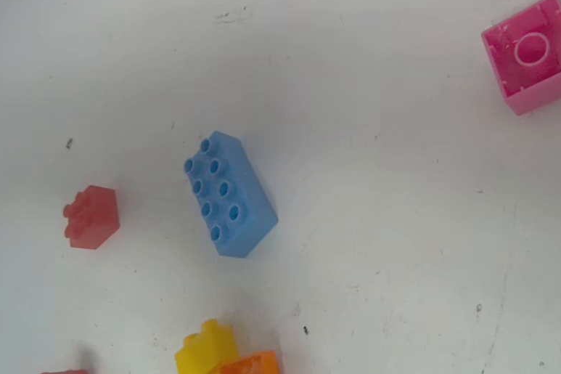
What size is the blue brick at (231,198) along its longest edge?
1: 0.032 m
2: 0.016 m
3: 0.065 m
4: 0.133 m
Answer:
3: 0.065 m
What's the distance from my viewpoint to the blue brick at (231,198)?
1: 0.506 m
2: 0.262 m
Answer:
2: 0.262 m
Is the blue brick at (231,198)'s width under 0.02 m?
1: No
2: Yes
Answer:
1: No
